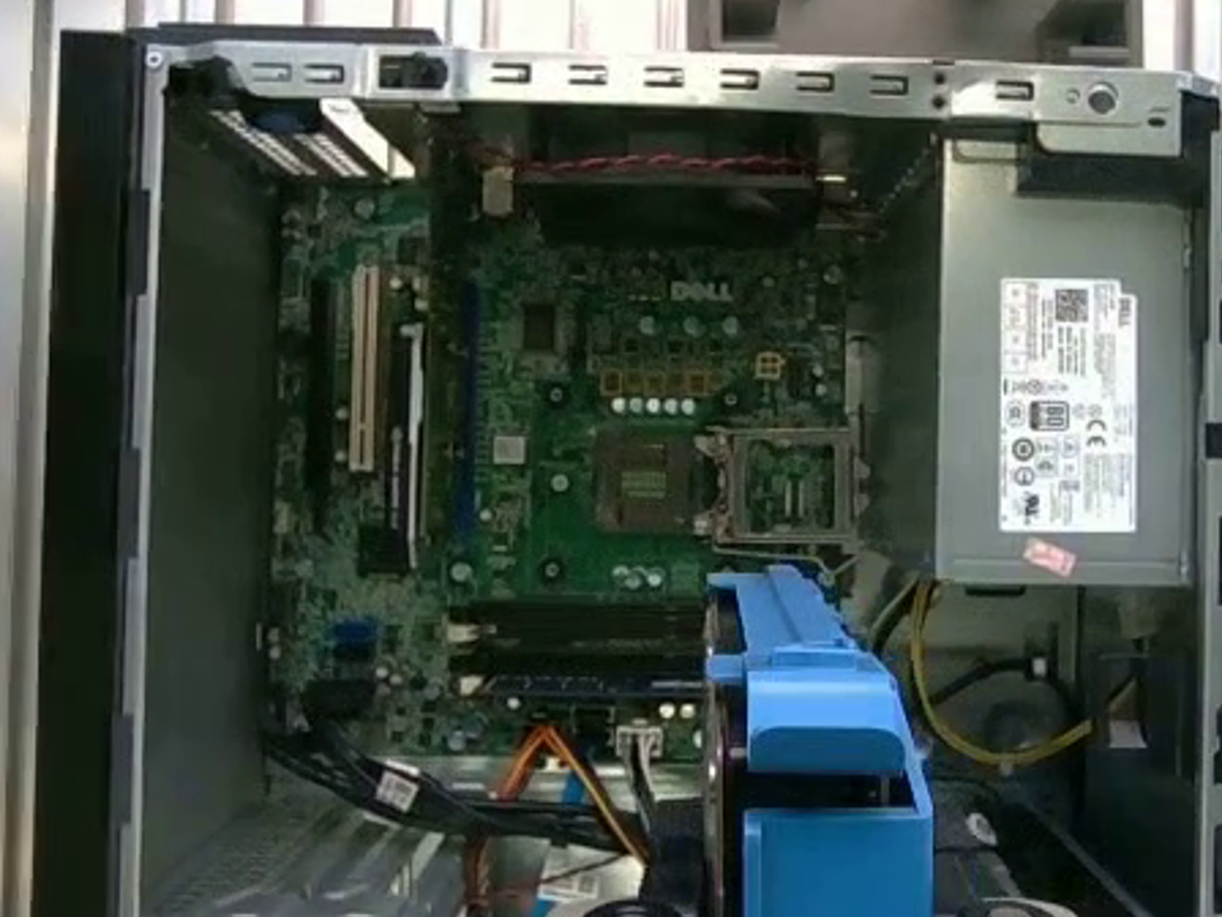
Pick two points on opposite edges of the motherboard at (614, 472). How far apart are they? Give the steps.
Physical size ~ 24.6 cm
Edges: (277, 464), (858, 479)
Size in pixels = sqrt((858 - 277)**2 + (479 - 464)**2) = 581 px
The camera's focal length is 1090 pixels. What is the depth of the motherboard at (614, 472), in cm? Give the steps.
Depth = focal length * physical size / size in pixels = 1090 * 24.6 / 581 = 46.2 cm
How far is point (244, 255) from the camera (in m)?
0.429
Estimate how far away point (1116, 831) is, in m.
0.397
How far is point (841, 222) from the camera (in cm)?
44.4
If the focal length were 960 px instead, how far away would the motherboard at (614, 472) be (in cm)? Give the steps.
Depth = focal length * physical size / size in pixels = 960 * 24.6 / 581 = 40.6 cm
